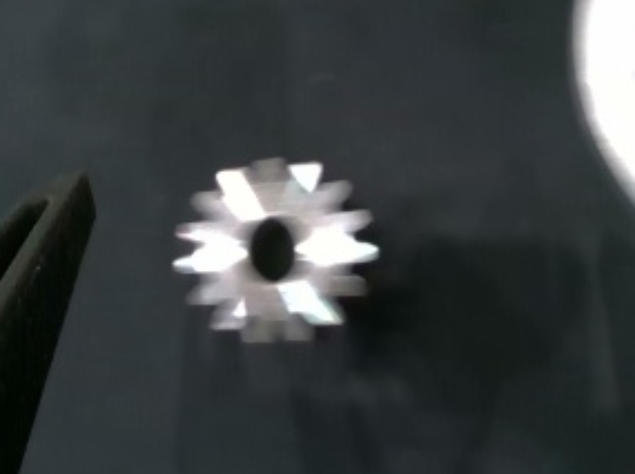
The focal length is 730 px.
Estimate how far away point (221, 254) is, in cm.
16.6
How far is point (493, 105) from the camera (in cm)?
18.5
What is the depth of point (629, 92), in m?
0.173
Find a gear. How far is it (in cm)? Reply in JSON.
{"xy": [277, 245], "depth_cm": 16.8}
